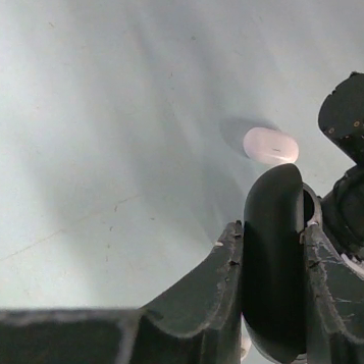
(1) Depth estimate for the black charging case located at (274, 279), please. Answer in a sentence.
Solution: The black charging case located at (274, 279) is at a depth of 0.127 m.
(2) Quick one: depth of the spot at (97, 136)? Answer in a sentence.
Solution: The spot at (97, 136) appears at a camera distance of 0.440 m.
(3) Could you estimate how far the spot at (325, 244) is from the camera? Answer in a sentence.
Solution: The spot at (325, 244) is at a depth of 0.116 m.
